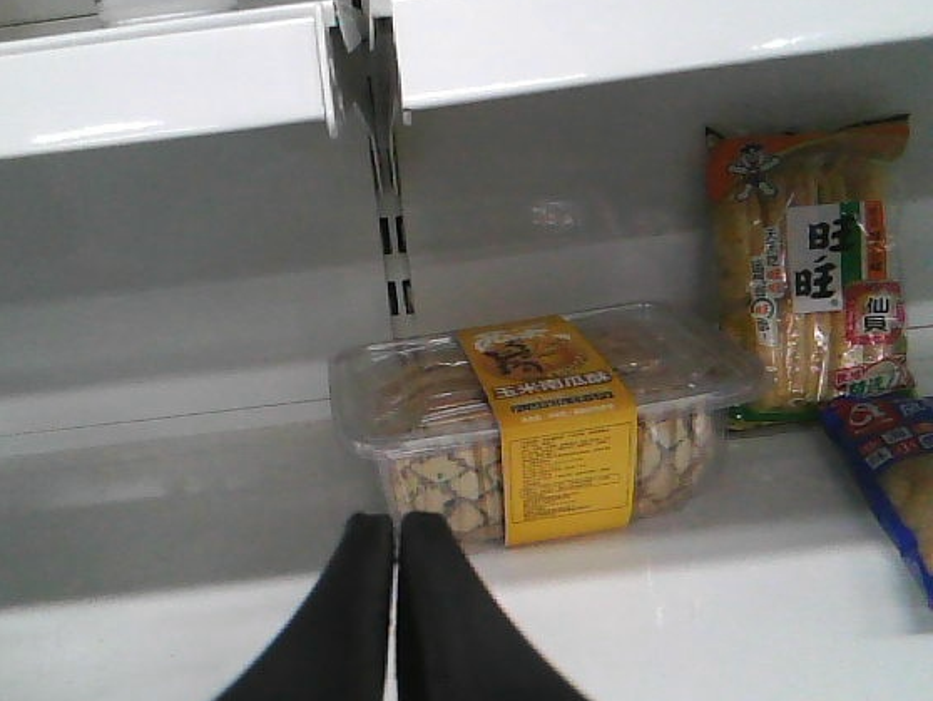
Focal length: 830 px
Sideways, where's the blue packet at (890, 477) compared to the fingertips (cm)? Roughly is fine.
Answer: 27 cm to the right.
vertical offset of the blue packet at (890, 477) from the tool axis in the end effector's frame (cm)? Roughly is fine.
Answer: The gripper should go 15 cm down.
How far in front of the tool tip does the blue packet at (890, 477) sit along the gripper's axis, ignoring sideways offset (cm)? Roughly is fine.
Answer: 30 cm ahead.
